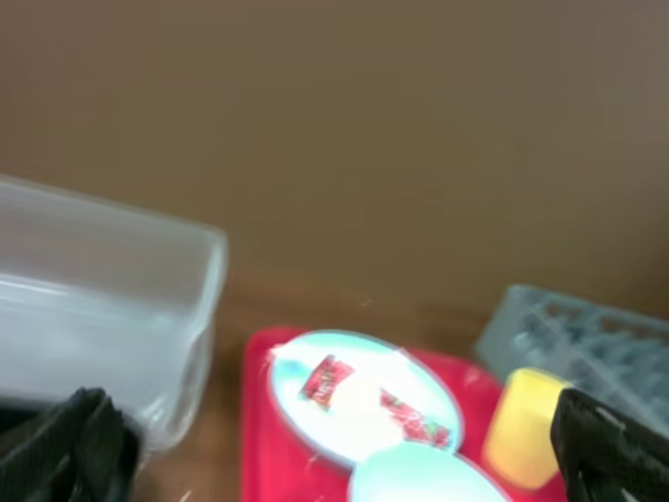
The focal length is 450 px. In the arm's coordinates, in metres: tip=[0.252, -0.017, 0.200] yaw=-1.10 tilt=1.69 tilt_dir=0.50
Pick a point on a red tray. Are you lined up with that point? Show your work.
Red tray: pixel (290, 474)
Where the gripper would land if lowered straight down: below the picture
Offset right in the picture ≈ 0.029 m
Offset up in the picture ≈ 0.185 m
Picture right, in the arm's axes = (cos(yaw), sin(yaw)) = (cos(-1.10), sin(-1.10)) = (0.454, -0.891)
Picture up, in the arm's axes = (-sin(yaw), cos(yaw)) = (0.891, 0.454)
Move = offset right × picture right + offset up × picture up = 0.029 × (0.454, -0.891) + 0.185 × (0.891, 0.454) = (0.178, 0.058) m
New position = tip + move = (0.252, -0.017) + (0.178, 0.058) = (0.430, 0.041) m
Length of the move = √(0.178² + 0.058²) = 0.187 m
Lined up (within 0.02 m)? 0.187 ≥ 0.02, so no
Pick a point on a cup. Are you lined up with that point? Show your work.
Cup: pixel (520, 455)
Where the gripper would land if lowered straight down: below the picture
Offset right in the picture ≈ 0.220 m
Offset up in the picture ≈ 0.228 m
Picture right, in the arm's axes = (cos(yaw), sin(yaw)) = (cos(-1.10), sin(-1.10)) = (0.454, -0.891)
Picture up, in the arm's axes = (-sin(yaw), cos(yaw)) = (0.891, 0.454)
Move = offset right × picture right + offset up × picture up = 0.220 × (0.454, -0.891) + 0.228 × (0.891, 0.454) = (0.303, -0.093) m
New position = tip + move = (0.252, -0.017) + (0.303, -0.093) = (0.555, -0.110) m
Length of the move = √(0.303² + (-0.093)²) = 0.317 m
Lined up (within 0.02 m)? 0.317 ≥ 0.02, so no
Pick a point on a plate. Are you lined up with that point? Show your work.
Plate: pixel (346, 432)
Where the gripper would land if lowered straight down: below the picture
Offset right in the picture ≈ 0.069 m
Offset up in the picture ≈ 0.225 m
Picture right, in the arm's axes = (cos(yaw), sin(yaw)) = (cos(-1.10), sin(-1.10)) = (0.454, -0.891)
Picture up, in the arm's axes = (-sin(yaw), cos(yaw)) = (0.891, 0.454)
Move = offset right × picture right + offset up × picture up = 0.069 × (0.454, -0.891) + 0.225 × (0.891, 0.454) = (0.232, 0.041) m
New position = tip + move = (0.252, -0.017) + (0.232, 0.041) = (0.484, 0.024) m
Length of the move = √(0.232² + 0.041²) = 0.236 m
Lined up (within 0.02 m)? 0.236 ≥ 0.02, so no
